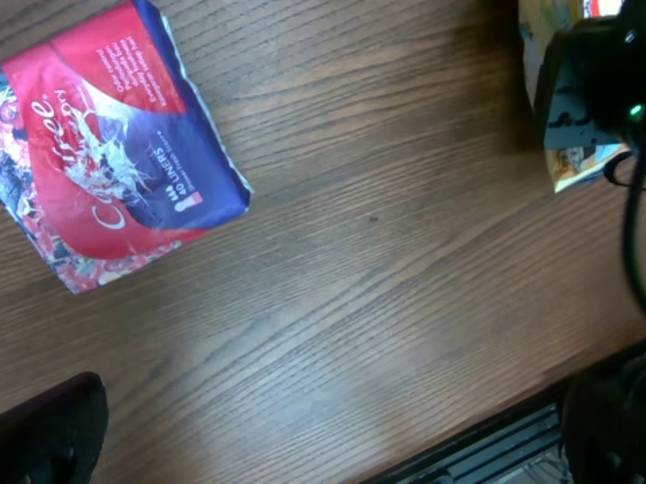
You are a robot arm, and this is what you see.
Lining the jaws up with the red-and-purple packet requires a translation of 130 mm to the left and 26 mm up.
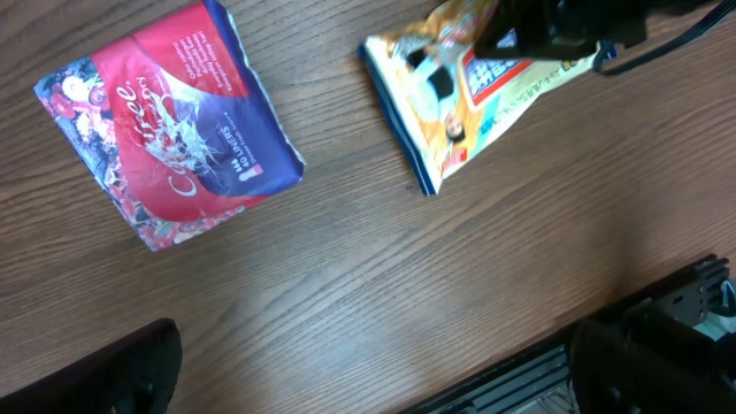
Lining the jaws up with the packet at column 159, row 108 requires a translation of 130 mm to the left and 26 mm up.
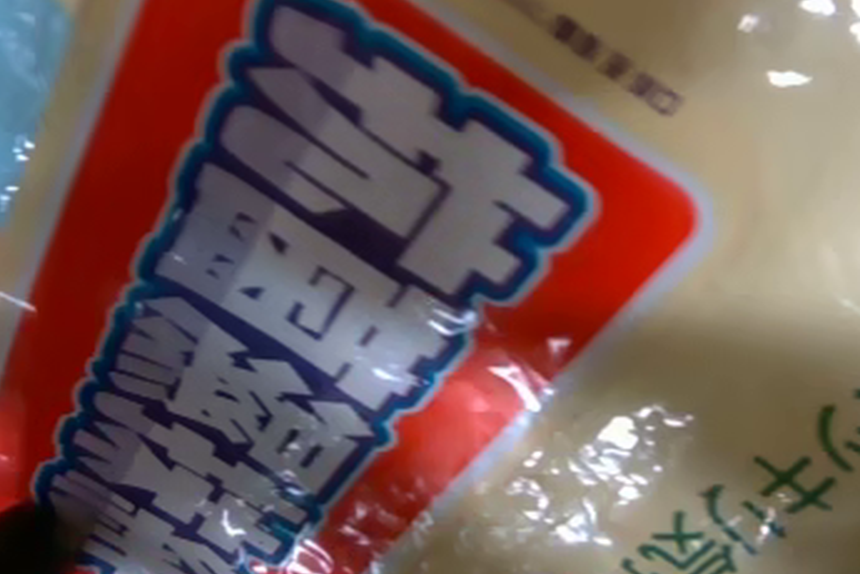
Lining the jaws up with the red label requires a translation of 5 mm to the left and 45 mm up.
